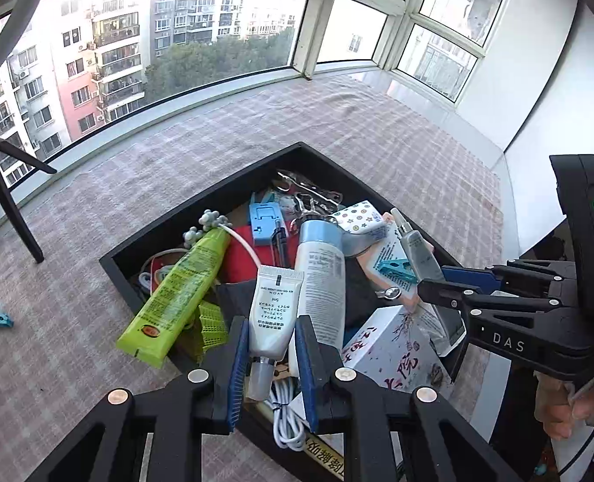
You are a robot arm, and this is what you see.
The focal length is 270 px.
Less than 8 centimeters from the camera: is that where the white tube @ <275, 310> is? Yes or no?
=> No
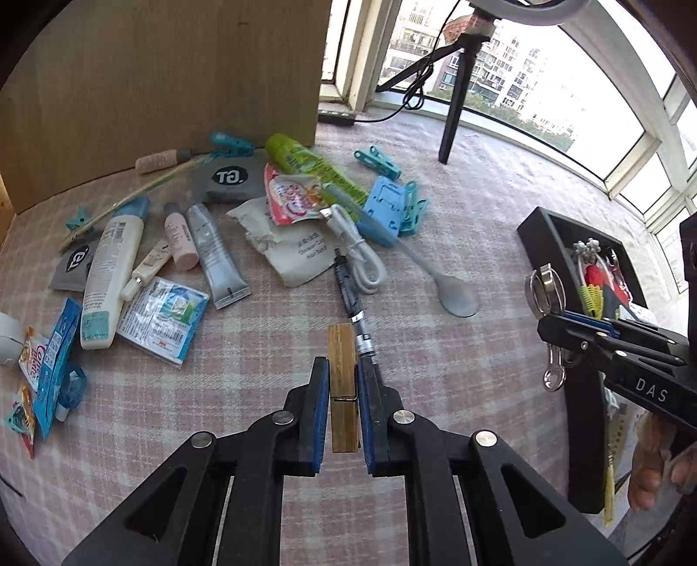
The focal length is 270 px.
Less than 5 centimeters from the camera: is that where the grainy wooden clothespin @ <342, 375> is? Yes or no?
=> No
